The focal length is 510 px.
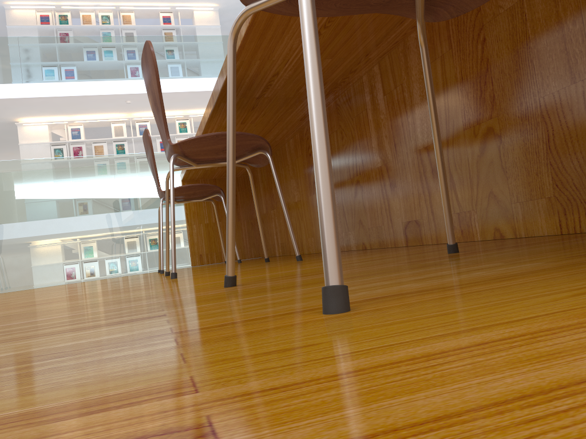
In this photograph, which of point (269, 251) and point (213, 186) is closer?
point (213, 186)

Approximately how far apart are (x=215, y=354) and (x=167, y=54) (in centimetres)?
874

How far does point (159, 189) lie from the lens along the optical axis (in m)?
2.44

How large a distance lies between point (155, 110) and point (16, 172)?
6.13 feet

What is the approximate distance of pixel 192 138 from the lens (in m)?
1.45

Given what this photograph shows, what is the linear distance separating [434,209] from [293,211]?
1.27 meters

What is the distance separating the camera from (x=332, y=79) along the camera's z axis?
5.34 ft

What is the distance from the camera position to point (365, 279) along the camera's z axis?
53 centimetres

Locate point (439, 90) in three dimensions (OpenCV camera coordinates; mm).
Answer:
(360, -317, 1248)

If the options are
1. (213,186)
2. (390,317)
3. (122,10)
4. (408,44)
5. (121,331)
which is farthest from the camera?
(122,10)

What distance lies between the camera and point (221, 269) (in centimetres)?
167

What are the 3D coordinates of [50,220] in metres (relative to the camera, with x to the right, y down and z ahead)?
(-1.45, 0.01, 3.03)

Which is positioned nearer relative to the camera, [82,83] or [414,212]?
[414,212]

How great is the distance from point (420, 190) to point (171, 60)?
303 inches

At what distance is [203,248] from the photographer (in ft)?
10.7

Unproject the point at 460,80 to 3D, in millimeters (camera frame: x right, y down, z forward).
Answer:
(384, -319, 1166)

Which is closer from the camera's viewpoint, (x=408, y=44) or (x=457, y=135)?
(x=457, y=135)

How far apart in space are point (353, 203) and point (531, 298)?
1.55 meters

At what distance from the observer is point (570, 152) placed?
895 millimetres

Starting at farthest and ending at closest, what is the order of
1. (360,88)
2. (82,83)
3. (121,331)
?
(82,83) → (360,88) → (121,331)

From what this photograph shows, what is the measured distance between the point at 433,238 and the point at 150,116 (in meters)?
8.43

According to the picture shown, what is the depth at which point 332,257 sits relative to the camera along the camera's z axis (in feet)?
1.04

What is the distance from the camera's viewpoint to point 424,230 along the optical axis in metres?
1.39
